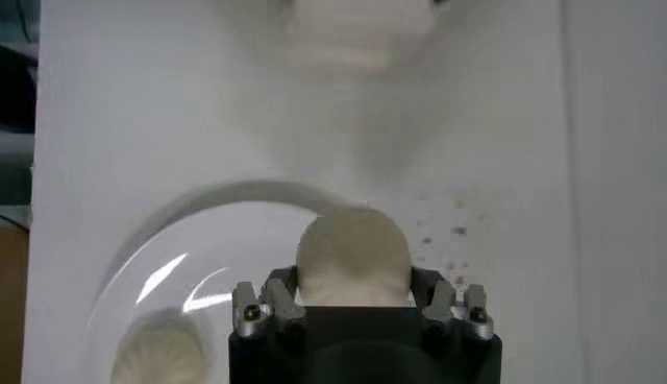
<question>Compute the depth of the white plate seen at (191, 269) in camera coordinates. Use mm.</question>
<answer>359</answer>
